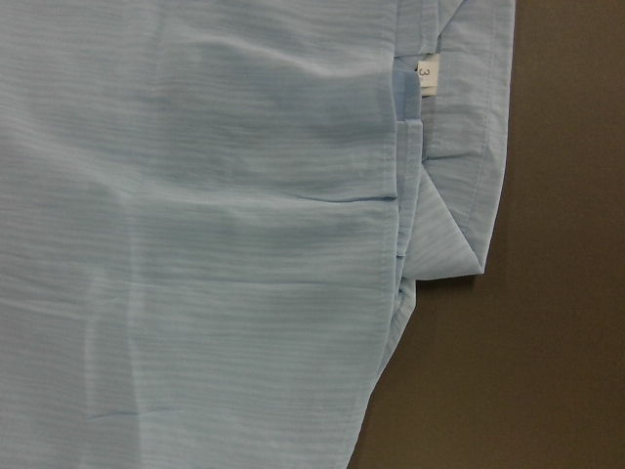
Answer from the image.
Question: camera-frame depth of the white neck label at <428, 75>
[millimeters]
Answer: 262 mm

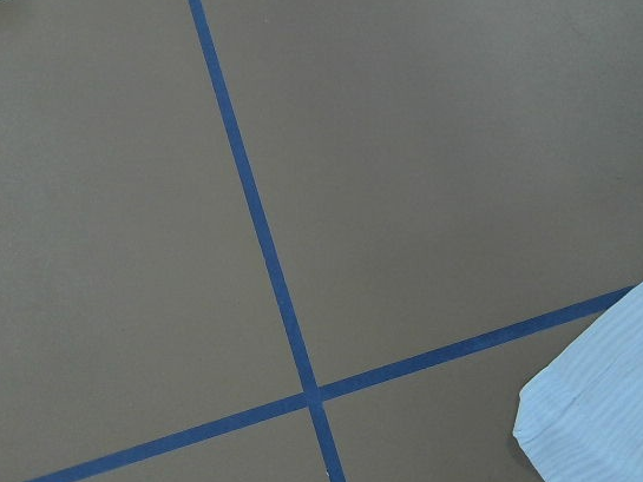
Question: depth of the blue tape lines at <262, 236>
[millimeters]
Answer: 401 mm

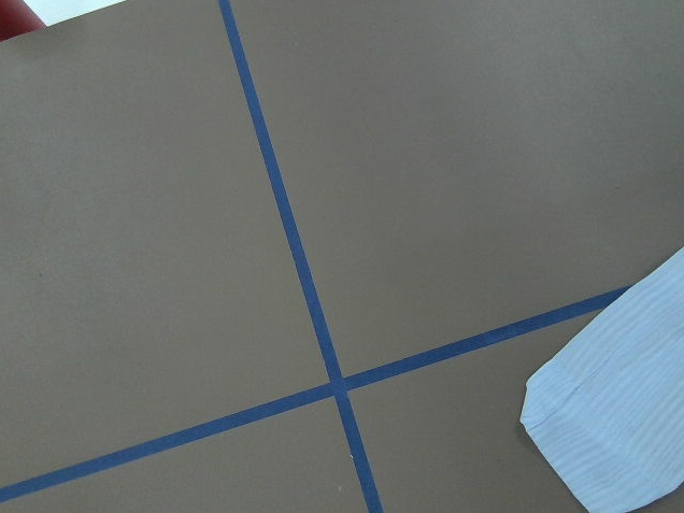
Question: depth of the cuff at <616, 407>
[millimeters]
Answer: 354 mm

